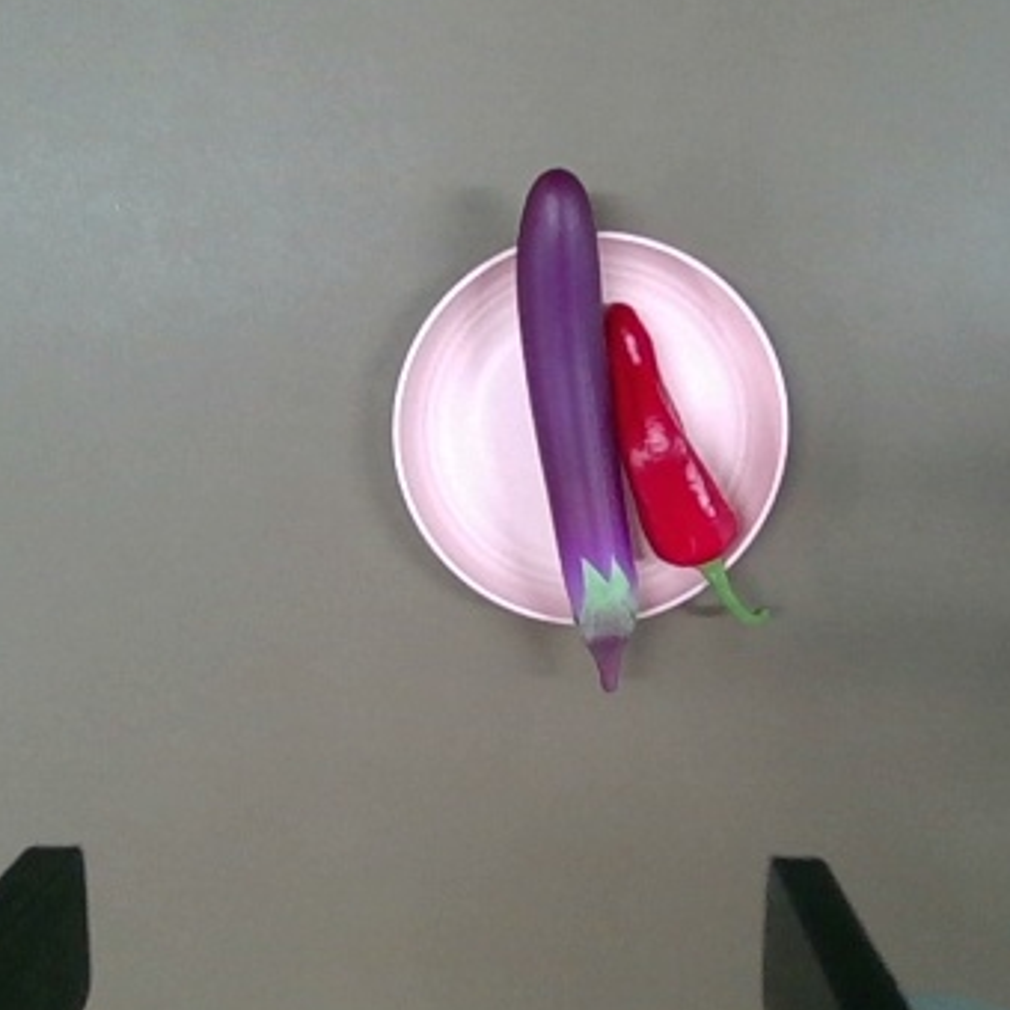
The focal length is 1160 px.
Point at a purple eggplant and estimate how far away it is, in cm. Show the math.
Position in the image: (559, 265)
Opposite edges: (545, 174), (606, 691)
Apparent size = sqrt((606 - 545)^2 + (691 - 174)^2) = 521 px
Physical size ≈ 25.3 cm
Distance from the camera = focal length * physical size / apparent size = 1160 * 25.3 / 521 = 56.3 cm
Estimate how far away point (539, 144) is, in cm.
58.1
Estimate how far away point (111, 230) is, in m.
0.58
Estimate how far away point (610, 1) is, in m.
0.57
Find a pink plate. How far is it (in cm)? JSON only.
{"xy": [461, 417], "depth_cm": 58.9}
